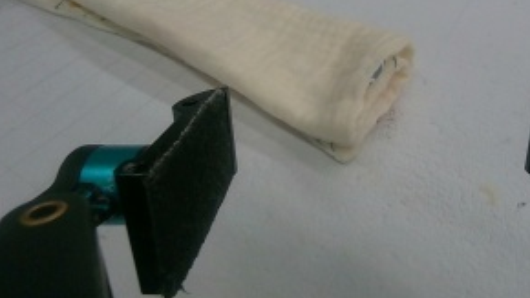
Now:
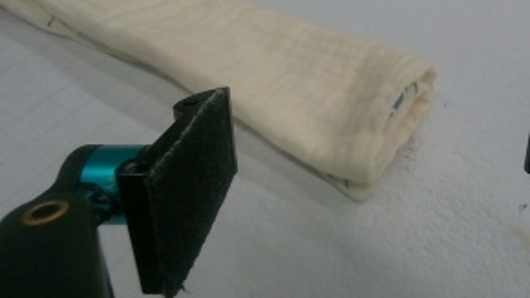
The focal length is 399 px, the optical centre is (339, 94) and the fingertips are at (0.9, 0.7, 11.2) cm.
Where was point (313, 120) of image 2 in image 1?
[302, 91]
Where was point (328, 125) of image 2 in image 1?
[315, 95]
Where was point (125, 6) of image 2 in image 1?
out of view
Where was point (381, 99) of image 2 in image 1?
[362, 70]
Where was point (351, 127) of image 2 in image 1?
[335, 95]
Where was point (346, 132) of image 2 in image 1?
[331, 100]
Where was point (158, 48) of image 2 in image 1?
[160, 25]
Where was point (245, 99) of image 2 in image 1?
[240, 72]
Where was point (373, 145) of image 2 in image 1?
[354, 109]
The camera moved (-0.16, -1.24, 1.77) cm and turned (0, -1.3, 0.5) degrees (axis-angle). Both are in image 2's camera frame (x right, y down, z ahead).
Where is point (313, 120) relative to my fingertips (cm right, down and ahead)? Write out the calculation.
In image 1: (302, 91)
Lens distortion: small
Without the rotation = (302, 91) rotated by (0, 1.3, -0.5) degrees = (311, 91)
Shift in y = 91 - 120 = -29 px
Pixels from centre = 91 - 94 = -3 px
Depth = (focal length · move down - pixels from centre · move ahead) / shift = (399 · (-1.24) - (-3) · 1.77) / (-29) = (-494.76 - (-5.31)) / (-29) = -489.45 / (-29) = 16.9 cm
Right of the camera = (x - centre x) · depth / focal length = (313 - 339) · 16.9 / 399 = -1.1 cm
Down from the camera = (y - centre y) · depth / focal length = (120 - 94) · 16.9 / 399 = 1.1 cm
Offset = (right, down, depth) - fingertips = (-1.1, 1.1, 16.9) - (0.9, 0.7, 11.2) = (-2.0, 0.4, 5.7) cm
Would closing now pinch that exact spot? no
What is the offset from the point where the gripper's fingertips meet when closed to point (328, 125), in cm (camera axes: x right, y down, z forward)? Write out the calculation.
In image 1: (315, 95)
Lens distortion: small
Without the rotation = (315, 95) rotated by (0, 1.3, -0.5) degrees = (324, 95)
Shift in y = 95 - 125 = -30 px
Pixels from centre = 95 - 94 = 1 px
Depth = (focal length · move down - pixels from centre · move ahead) / shift = (399 · (-1.24) - 1 · 1.77) / (-30) = (-494.76 - 1.77) / (-30) = -496.53 / (-30) = 16.6 cm
Right of the camera = (x - centre x) · depth / focal length = (328 - 339) · 16.6 / 399 = -0.5 cm
Down from the camera = (y - centre y) · depth / focal length = (125 - 94) · 16.6 / 399 = 1.3 cm
Offset = (right, down, depth) - fingertips = (-0.5, 1.3, 16.6) - (0.9, 0.7, 11.2) = (-1.4, 0.6, 5.4) cm
Would closing now pinch that exact spot? no
